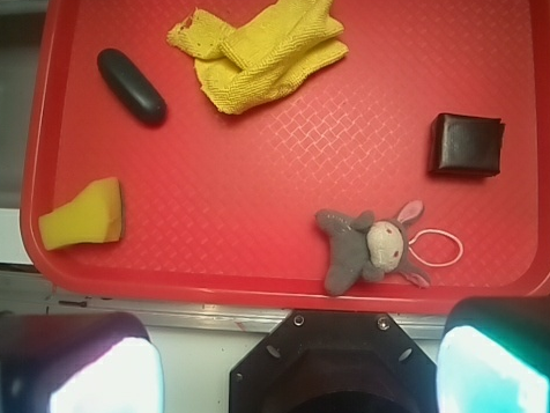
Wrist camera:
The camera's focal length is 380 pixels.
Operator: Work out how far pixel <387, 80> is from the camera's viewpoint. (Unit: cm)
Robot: 30.0
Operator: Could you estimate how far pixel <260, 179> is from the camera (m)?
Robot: 0.301
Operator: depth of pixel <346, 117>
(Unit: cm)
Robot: 30.1
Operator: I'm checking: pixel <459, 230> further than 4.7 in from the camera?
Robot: yes
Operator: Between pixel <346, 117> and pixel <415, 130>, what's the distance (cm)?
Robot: 5.6
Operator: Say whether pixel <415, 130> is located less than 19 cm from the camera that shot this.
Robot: no
